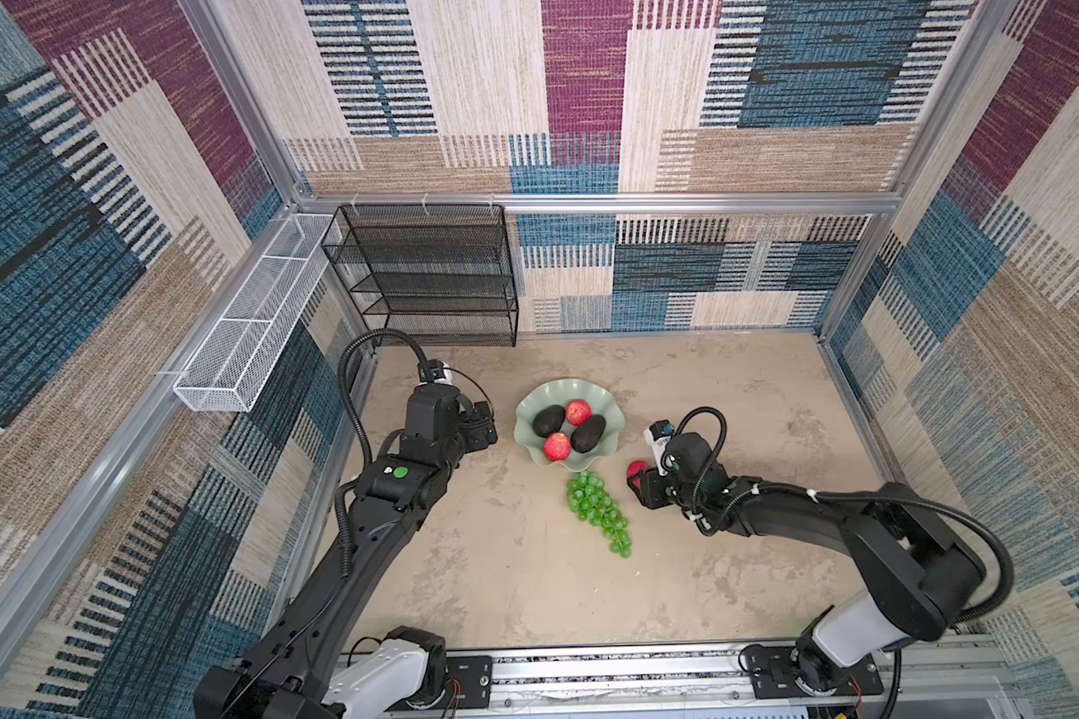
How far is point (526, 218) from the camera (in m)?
1.017
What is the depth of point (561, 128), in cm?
86.3
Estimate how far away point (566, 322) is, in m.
1.241
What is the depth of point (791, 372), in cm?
116.3
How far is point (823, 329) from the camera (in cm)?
124.3
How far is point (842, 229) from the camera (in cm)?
105.0
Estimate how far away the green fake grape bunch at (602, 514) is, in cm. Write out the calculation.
Real span ≈ 17.6 cm
Edge pixels: (573, 476), (631, 553)
Span in the image = sqrt((631 - 573)^2 + (553 - 476)^2) = 96 px
Focal length ≈ 480 px
Depth = focal length * real span / span in the image = 480 * 17.6 / 96 = 88.0 cm
